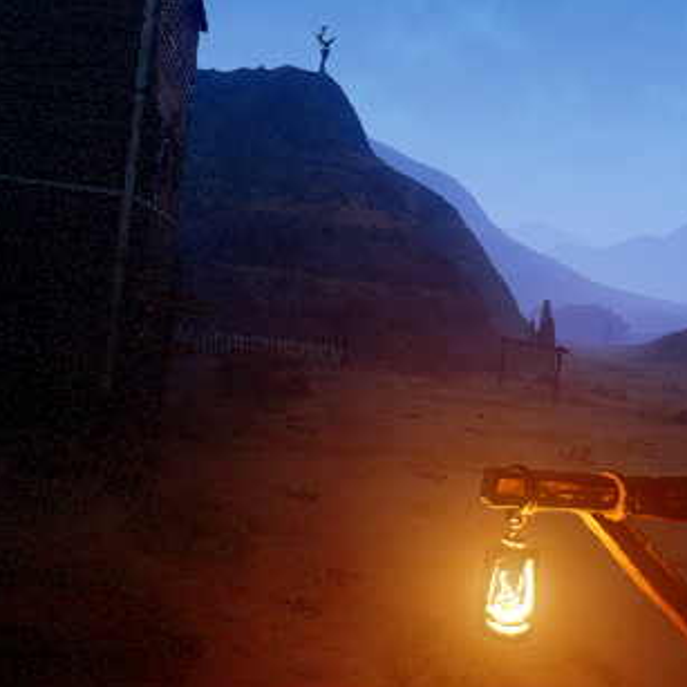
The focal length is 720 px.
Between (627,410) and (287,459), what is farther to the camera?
(627,410)

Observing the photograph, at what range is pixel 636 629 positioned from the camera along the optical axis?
9.38m

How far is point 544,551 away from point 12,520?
7.98 metres

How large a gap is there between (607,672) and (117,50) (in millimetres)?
13102

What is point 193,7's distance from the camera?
19.4 meters

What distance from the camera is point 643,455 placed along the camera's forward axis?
20.4 meters

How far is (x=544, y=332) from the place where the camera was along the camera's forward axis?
39683mm

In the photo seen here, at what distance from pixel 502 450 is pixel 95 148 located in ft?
39.9

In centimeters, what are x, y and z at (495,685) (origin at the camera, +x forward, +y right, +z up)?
(729, 146, -330)

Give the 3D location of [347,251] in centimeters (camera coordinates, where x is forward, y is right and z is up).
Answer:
(3702, 15, 486)

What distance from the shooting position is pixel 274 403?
2035 centimetres

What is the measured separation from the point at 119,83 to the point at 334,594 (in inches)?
410

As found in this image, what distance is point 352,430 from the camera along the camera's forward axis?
60.9 ft

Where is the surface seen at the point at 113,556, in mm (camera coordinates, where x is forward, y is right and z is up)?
(9216, -2977, -2698)

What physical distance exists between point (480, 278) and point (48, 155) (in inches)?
1833

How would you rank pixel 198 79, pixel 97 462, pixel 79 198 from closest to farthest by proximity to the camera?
pixel 97 462 → pixel 79 198 → pixel 198 79

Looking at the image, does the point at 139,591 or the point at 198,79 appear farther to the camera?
the point at 198,79

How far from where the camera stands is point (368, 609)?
8786 mm

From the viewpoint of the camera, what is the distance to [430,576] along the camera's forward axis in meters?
10.1

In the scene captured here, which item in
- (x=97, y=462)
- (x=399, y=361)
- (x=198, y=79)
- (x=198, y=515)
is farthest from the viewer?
(x=198, y=79)

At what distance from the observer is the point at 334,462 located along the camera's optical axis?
49.9 feet

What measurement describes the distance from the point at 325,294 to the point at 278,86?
3158 cm

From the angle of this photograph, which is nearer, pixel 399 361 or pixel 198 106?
pixel 399 361
